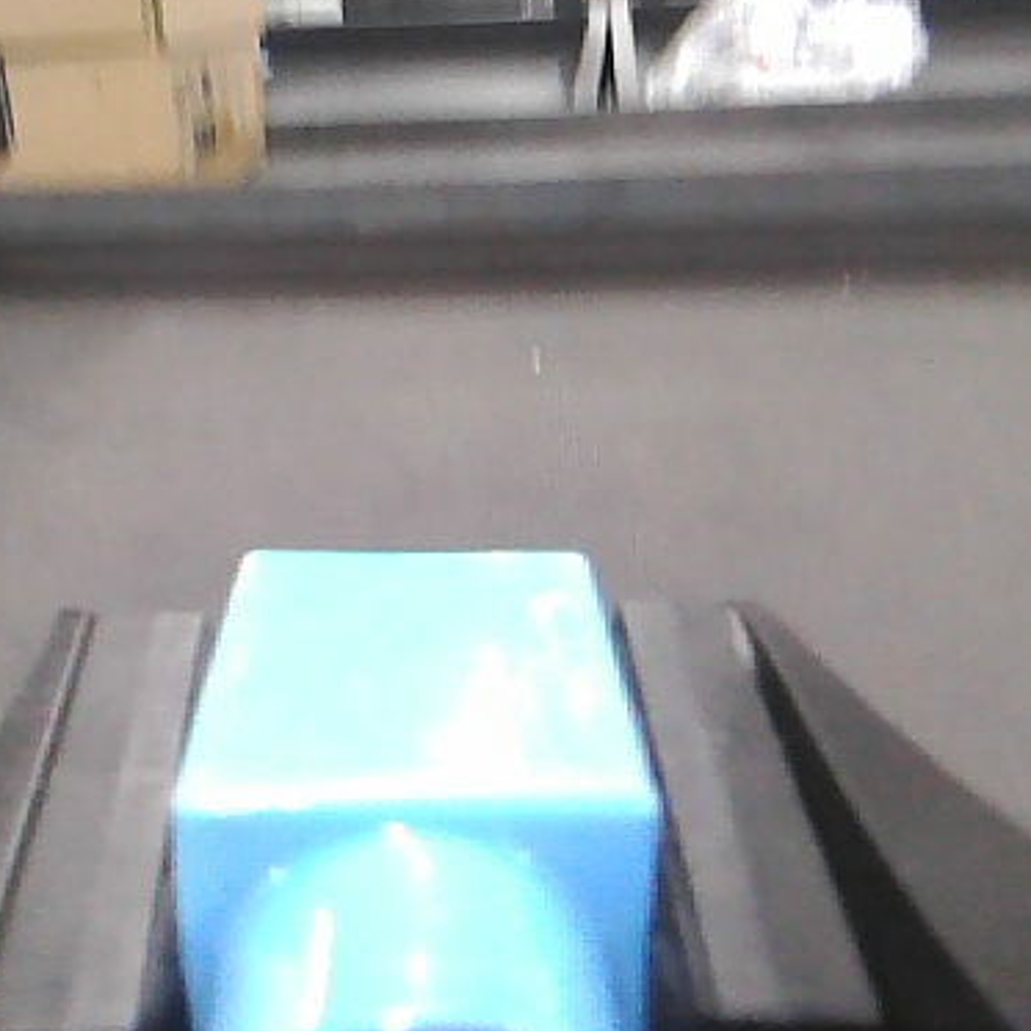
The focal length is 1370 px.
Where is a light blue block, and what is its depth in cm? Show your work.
Pixel: (418, 808)
Edge pixels: (175, 797), (656, 797)
Apparent span = 656 − 175 = 481 px
Actual span ≈ 2.9 cm
Distance = focal length × actual span / apparent span = 1370 × 2.9 / 481 = 8.3 cm
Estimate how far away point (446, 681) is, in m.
0.095
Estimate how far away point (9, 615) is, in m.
0.609
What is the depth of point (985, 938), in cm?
7.0
